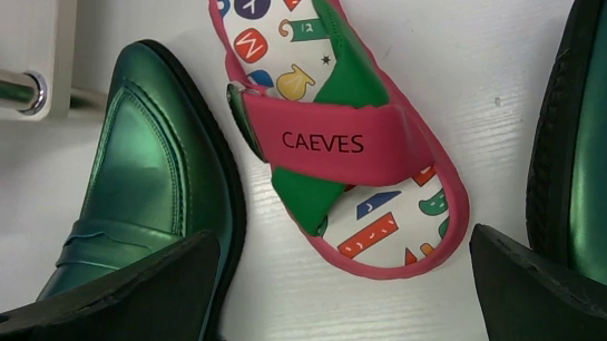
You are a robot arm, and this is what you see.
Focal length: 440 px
Query: Tell me: does a rightward step of the gripper take it away from the loafer near (164,183)? Return JSON.
Result: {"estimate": true}
Query: Is the straight-line distance from the robot's fingertips to the flip-flop near (364,177) at most 5 inches? Return JSON.
Result: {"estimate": true}
